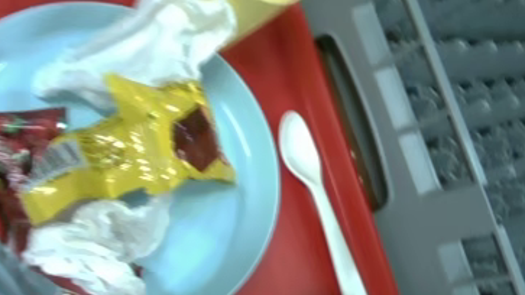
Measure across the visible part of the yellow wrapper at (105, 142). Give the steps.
True size ≈ 7.9 cm
Opposite edges: (41, 157), (212, 118)
Apparent size = √((212 − 41)² + (157 − 118)²) = 175 px
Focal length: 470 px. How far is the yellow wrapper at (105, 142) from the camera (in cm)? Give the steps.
Depth = focal length × true size ÷ apparent size = 470 × 7.9 ÷ 175 = 21.2 cm
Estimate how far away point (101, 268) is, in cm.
20.7
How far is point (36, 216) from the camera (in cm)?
19.8
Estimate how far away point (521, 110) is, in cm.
51.9
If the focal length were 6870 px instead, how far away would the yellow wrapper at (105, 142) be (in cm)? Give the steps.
Depth = focal length × true size ÷ apparent size = 6870 × 7.9 ÷ 175 = 310.1 cm
